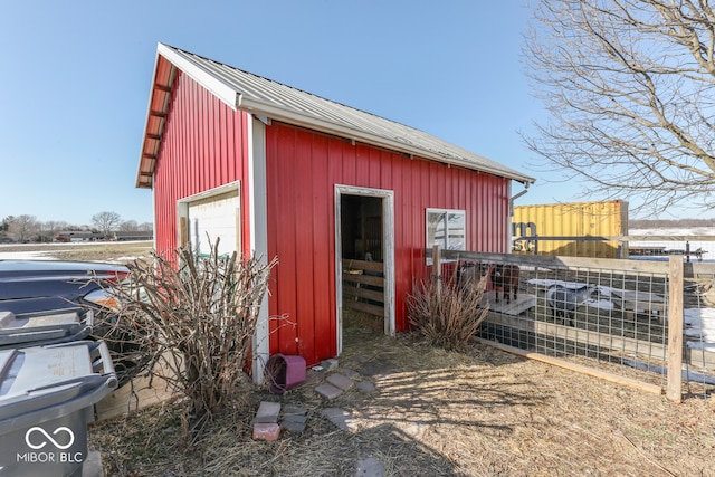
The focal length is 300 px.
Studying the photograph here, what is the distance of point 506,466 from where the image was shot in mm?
2053

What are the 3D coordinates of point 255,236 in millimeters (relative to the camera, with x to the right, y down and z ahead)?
(-1092, -24, 3217)

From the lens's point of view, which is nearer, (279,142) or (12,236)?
(279,142)

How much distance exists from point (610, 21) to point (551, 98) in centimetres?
125

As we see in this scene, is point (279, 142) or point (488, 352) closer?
point (279, 142)

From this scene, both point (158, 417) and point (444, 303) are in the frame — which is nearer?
point (158, 417)

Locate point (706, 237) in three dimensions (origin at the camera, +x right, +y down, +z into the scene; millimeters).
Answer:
(8240, -26, 7105)

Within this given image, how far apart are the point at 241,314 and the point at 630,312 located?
240 inches

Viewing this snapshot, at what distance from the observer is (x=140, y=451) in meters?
2.22

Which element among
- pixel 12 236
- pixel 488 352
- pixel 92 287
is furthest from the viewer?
pixel 12 236

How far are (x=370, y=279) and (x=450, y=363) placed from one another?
192cm

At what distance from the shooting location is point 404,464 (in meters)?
2.07

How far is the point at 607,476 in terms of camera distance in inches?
77.2

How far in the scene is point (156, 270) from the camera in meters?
2.48

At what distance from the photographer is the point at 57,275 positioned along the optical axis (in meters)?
3.15

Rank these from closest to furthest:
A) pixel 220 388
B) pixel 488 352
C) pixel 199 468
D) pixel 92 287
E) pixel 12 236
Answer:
pixel 199 468 → pixel 220 388 → pixel 92 287 → pixel 488 352 → pixel 12 236

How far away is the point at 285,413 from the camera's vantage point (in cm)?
268

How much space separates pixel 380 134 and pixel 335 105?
9.08 ft

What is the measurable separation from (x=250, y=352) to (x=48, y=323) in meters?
1.67

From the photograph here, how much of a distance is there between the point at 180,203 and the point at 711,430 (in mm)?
7372

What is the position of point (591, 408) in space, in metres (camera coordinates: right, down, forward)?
(2.14, 1.56, 2.76)

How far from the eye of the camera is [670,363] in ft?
9.34

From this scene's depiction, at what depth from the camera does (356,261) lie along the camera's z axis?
5.48m
